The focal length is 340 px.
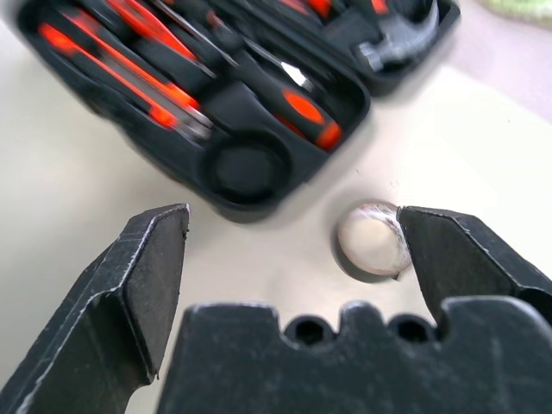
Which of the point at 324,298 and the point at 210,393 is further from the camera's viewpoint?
the point at 324,298

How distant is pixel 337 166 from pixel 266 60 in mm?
105

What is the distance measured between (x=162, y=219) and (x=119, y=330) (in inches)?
1.08

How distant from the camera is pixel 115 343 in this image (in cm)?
6.1

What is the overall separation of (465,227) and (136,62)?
0.767 feet

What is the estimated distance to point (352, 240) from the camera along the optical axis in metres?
0.193

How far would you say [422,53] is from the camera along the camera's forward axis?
0.869 feet

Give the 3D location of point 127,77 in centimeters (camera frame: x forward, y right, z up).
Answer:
(22.9, -9.8, 8.7)

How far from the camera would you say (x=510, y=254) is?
0.217 feet

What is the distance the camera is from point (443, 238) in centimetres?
8.0

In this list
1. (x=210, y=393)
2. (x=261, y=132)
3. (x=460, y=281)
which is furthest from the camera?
(x=261, y=132)

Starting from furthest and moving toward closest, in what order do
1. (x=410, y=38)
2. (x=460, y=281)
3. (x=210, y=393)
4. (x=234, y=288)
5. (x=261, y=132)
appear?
(x=410, y=38) > (x=261, y=132) > (x=234, y=288) > (x=460, y=281) > (x=210, y=393)

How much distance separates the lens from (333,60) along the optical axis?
0.250 meters

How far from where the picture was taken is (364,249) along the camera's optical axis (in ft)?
0.629

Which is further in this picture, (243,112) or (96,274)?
(243,112)

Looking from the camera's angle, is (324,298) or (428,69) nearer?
(324,298)

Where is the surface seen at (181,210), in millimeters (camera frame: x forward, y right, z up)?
(98, -26, -1)

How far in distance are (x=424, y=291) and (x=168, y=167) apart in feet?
0.509

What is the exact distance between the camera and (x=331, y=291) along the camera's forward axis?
0.604 ft

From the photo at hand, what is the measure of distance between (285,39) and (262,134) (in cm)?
9.0

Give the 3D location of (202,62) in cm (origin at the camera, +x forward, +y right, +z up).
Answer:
(24.3, -5.0, 10.3)

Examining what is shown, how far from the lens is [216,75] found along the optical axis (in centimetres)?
24.4

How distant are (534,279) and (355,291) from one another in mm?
129
